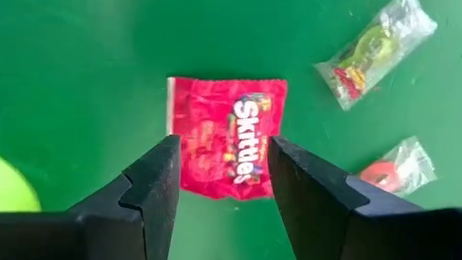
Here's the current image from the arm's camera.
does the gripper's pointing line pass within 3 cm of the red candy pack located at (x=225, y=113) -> Yes.
